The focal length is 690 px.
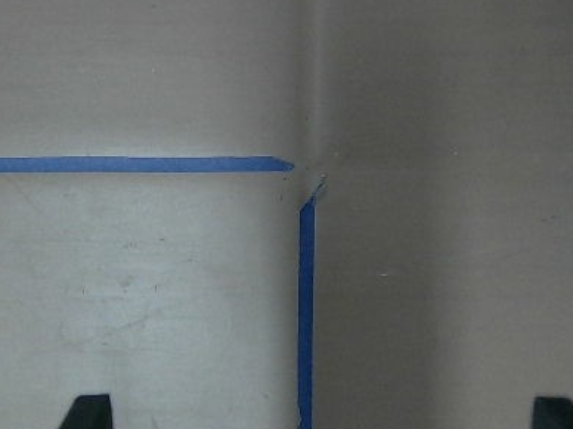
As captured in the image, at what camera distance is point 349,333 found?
0.471 metres

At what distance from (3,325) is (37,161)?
0.379 feet

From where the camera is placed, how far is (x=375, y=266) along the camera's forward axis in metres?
0.462

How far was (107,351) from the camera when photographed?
469 millimetres

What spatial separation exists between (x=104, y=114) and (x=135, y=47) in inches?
1.85

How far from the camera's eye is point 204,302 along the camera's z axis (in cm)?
46.4

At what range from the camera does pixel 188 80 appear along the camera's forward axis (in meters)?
0.435

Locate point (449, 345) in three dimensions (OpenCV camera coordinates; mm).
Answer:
(110, 88, 474)

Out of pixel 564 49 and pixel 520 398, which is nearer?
pixel 564 49

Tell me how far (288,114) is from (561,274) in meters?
0.211

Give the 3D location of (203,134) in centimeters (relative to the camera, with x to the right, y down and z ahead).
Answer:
(-5.4, -5.1, 44.2)

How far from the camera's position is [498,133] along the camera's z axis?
0.447 metres

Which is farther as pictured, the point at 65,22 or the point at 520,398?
the point at 520,398

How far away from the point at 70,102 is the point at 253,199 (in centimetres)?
13.3

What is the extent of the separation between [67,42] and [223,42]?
0.326 ft

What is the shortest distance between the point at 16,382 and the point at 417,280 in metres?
0.281

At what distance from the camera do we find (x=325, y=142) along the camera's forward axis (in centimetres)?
44.5

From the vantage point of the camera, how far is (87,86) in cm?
43.5

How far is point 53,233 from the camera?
17.81 inches

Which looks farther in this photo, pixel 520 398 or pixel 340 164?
pixel 520 398

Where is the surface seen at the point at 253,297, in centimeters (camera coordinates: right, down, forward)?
(-2.2, 5.5, 46.4)
